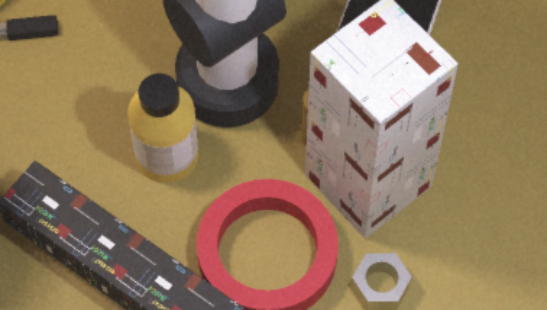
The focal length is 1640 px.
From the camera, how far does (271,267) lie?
1.257 metres

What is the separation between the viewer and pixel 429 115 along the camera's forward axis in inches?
45.24

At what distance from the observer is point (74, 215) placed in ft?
4.054

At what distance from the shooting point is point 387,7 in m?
1.128

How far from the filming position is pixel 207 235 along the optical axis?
1242 millimetres

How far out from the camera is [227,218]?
125.5 cm

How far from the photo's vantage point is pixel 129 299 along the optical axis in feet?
3.970

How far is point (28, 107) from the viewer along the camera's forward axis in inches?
51.83

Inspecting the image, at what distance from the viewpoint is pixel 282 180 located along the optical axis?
1.289 m
